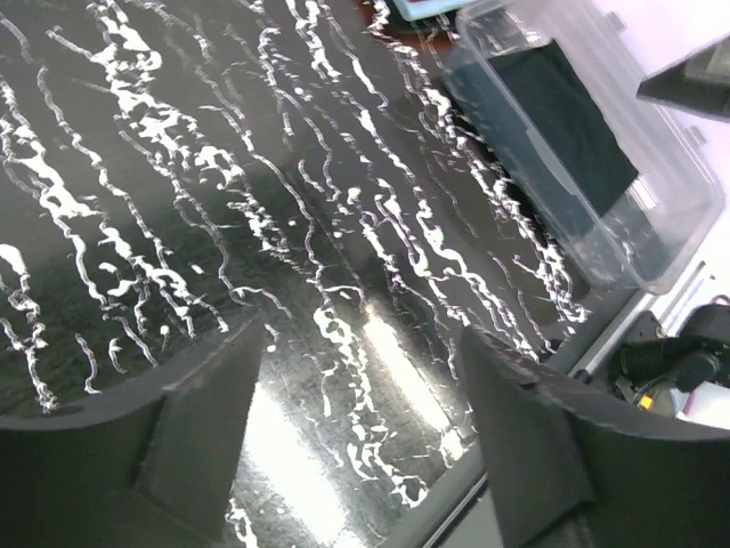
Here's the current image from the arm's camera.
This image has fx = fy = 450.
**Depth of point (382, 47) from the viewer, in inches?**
22.6 in.

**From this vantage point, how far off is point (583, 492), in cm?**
I'd estimate 6.9 cm.

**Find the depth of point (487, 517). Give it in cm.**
That's 43.6 cm.

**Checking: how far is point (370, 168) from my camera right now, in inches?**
I'd say 19.9 in.

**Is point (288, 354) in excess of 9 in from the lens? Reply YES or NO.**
YES

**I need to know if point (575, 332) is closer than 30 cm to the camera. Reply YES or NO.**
NO

